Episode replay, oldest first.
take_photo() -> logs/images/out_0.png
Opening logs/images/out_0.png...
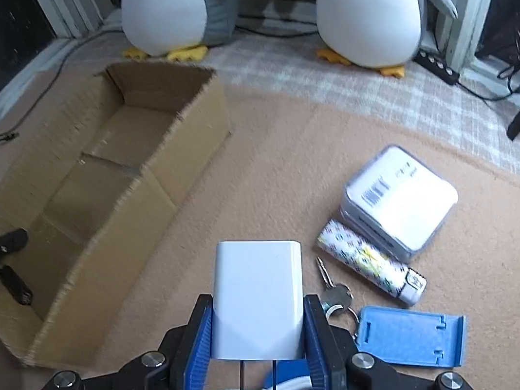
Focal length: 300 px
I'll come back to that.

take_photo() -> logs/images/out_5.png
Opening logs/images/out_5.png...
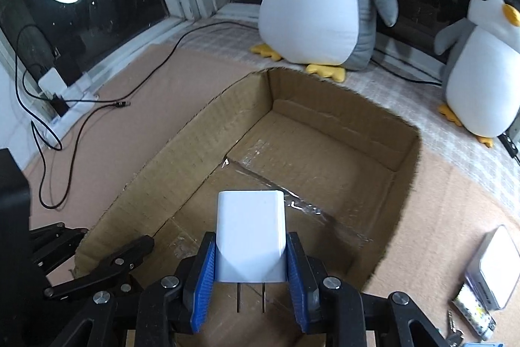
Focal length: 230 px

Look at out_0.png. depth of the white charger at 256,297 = 10.7 cm
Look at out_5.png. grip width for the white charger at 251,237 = 3.3 cm
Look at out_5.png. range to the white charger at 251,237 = 10.6 cm
